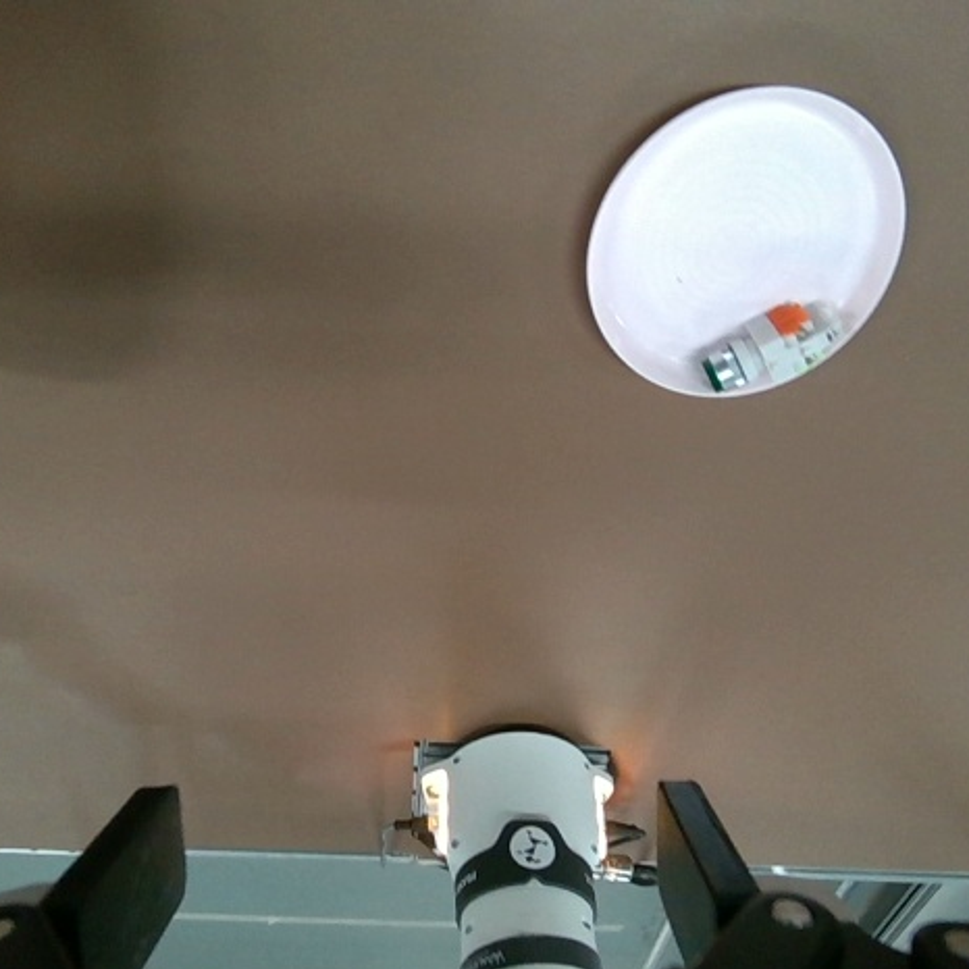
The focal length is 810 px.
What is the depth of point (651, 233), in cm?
48.0
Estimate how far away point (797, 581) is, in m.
0.65
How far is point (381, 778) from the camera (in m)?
0.79
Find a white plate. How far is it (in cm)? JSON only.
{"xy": [762, 202], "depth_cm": 47.1}
